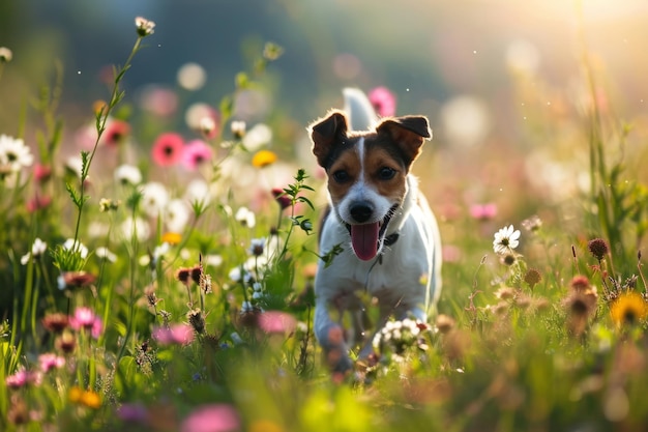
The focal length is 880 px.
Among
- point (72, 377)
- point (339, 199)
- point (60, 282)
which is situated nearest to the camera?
point (72, 377)

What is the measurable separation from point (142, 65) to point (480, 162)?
9.41m

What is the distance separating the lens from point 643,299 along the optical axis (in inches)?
133

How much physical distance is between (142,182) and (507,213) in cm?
331

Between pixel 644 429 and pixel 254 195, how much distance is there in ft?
17.8

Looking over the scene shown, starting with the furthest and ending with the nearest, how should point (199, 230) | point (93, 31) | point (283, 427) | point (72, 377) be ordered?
point (93, 31)
point (199, 230)
point (72, 377)
point (283, 427)

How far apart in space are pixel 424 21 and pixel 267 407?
13.5m

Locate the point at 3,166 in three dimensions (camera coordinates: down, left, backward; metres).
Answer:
(-0.25, 1.59, -4.36)

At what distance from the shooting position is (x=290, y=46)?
55.9ft

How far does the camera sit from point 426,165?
7715 mm

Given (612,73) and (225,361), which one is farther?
(612,73)

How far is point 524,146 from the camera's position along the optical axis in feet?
32.8

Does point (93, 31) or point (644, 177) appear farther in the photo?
point (93, 31)

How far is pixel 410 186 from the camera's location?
4.69 metres

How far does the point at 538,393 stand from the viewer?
2264 millimetres

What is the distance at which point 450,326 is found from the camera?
294cm

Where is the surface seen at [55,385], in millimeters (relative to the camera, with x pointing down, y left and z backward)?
(669, 1059, -3459)

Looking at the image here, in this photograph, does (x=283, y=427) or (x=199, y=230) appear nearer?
(x=283, y=427)

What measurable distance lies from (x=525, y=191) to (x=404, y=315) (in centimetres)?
351

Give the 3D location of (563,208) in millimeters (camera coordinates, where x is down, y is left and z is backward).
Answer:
(-55, -1824, -6680)

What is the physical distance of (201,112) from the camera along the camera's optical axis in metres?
7.86

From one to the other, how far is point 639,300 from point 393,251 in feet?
5.21

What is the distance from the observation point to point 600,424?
7.30 ft
